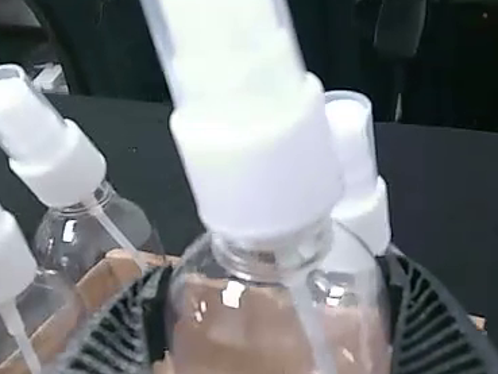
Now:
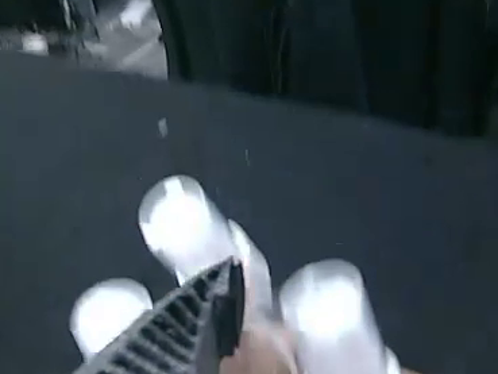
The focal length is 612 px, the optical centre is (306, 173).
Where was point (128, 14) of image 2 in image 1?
[39, 79]
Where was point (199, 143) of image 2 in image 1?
hidden
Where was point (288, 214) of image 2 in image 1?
[174, 190]
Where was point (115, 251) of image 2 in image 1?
out of view
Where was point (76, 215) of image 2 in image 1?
out of view
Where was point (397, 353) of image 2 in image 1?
hidden
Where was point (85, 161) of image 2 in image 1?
out of view
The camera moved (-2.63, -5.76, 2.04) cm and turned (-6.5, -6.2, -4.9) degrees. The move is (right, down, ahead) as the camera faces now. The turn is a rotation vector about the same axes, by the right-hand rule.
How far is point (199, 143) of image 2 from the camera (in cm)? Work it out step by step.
Match in image 1: hidden, so can't triangulate
Estimated depth ≈ 39.4 cm
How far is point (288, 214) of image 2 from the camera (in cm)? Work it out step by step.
Match in image 1: (174, 190)
Lens distortion: small
With the camera's turn undone = (174, 190) rotated by (6.5, 6.2, 4.9) degrees = (244, 112)
Disparity in y = 112 − 214 = -102 px
Pixels from centre = 112 − 173 = -61 px
Depth = (focal length × move down − pixels from centre × move ahead) / disparity = (612 × (-5.76) − (-61) × 2.04) / (-102) = (-3525.12 − (-124.44)) / (-102) = -3400.68 / (-102) = 33.3 cm
